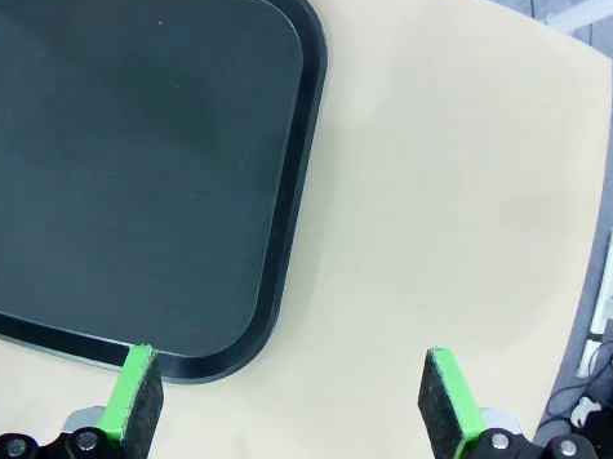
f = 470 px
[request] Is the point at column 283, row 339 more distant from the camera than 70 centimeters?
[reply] No.
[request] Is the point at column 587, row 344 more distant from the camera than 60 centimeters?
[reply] Yes.
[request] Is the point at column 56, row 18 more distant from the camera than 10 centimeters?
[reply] Yes.
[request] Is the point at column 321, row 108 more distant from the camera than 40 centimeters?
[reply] No.
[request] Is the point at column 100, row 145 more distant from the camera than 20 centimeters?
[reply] Yes.
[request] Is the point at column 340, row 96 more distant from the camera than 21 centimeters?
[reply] Yes.
